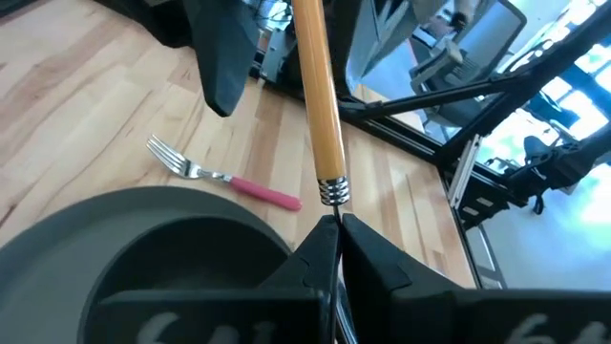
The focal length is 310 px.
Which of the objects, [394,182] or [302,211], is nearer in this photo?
[302,211]

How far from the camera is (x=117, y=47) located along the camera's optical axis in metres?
0.427

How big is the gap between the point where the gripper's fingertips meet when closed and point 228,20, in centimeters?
9.2

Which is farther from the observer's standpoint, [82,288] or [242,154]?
[242,154]

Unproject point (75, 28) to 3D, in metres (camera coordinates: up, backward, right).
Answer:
(0.198, -0.411, -0.312)

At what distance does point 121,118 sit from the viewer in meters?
0.360

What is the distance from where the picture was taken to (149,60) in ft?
1.451

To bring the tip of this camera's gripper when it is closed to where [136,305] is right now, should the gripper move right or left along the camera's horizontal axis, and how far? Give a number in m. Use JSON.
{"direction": "left", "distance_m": 0.030}

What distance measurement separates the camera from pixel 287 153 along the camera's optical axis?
46.4 centimetres

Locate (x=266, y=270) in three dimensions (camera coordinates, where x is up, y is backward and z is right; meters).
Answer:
(-0.080, -0.260, -0.035)

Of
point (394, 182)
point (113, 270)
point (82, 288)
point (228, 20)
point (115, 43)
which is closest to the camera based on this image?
point (228, 20)

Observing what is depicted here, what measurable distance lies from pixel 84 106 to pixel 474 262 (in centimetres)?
61.4

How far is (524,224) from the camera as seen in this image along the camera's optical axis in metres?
2.595

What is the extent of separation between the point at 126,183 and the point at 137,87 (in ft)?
0.510

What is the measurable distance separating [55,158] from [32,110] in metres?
0.066

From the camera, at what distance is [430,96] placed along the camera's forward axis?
0.560m

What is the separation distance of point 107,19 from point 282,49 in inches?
11.41

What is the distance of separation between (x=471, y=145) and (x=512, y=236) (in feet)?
7.327

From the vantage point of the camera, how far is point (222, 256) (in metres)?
0.261

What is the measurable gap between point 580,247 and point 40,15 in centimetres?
377.2

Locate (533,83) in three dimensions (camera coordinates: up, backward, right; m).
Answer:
(0.158, -0.526, 0.386)

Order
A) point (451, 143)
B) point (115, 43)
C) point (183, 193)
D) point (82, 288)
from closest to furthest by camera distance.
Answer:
point (82, 288), point (183, 193), point (115, 43), point (451, 143)

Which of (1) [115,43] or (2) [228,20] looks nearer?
(2) [228,20]

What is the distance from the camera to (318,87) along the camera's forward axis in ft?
0.287

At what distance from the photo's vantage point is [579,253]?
269.1 centimetres

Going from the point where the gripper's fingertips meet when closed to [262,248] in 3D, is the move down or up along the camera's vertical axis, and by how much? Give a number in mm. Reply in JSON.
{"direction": "down", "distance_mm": 42}

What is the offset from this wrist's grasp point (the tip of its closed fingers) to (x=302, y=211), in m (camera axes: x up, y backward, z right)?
(-0.028, -0.298, -0.019)
